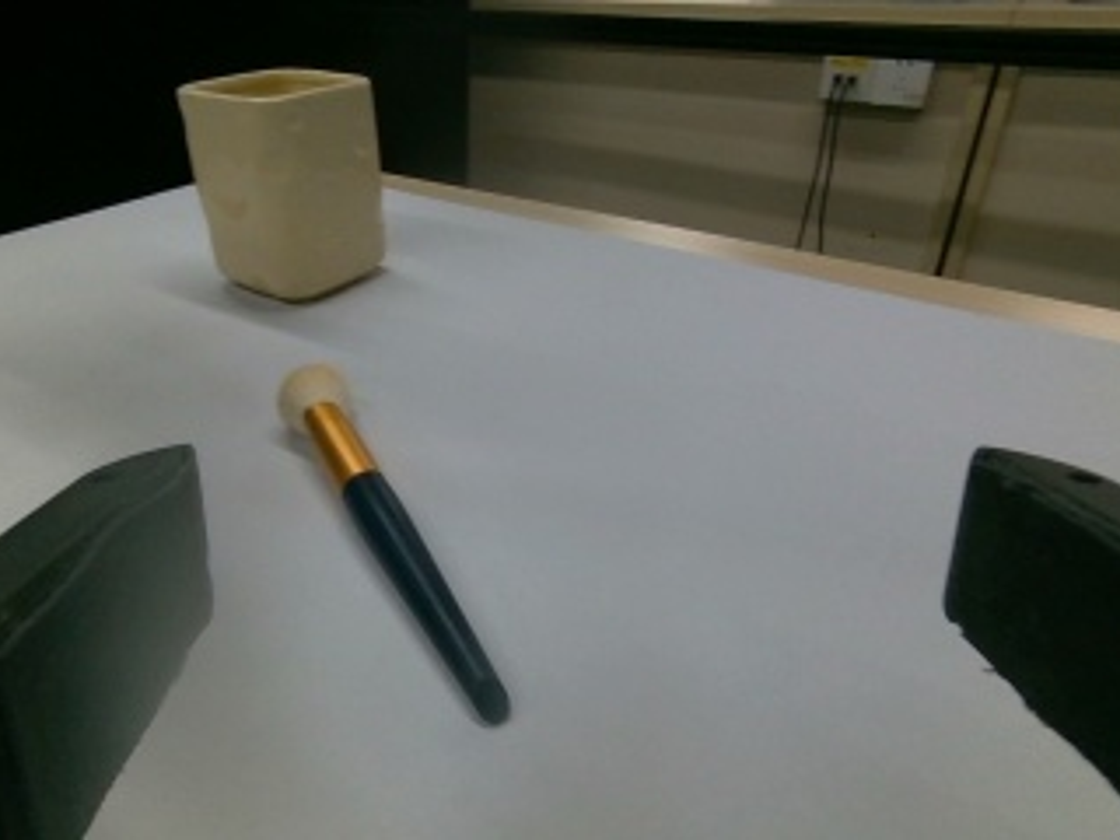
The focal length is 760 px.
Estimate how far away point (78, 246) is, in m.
0.514
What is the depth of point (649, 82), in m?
1.499
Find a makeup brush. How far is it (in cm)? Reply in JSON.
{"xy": [313, 390], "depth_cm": 29.3}
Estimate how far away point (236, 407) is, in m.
0.329
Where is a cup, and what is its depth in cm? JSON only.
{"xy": [278, 124], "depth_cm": 36.8}
